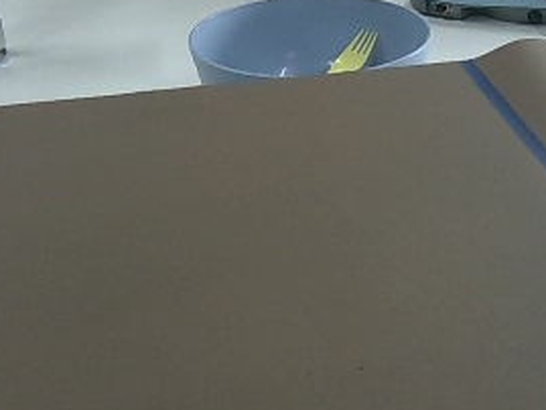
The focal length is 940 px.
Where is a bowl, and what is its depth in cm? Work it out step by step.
Pixel: (279, 37)
Opposite edges: (189, 45), (428, 25)
Apparent span = √((428 − 189)² + (45 − 25)²) = 240 px
True span ≈ 19.6 cm
Distance = focal length × true span / apparent span = 940 × 19.6 / 240 = 76.8 cm
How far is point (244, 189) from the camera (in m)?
0.526
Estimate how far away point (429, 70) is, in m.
0.670
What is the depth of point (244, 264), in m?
0.460
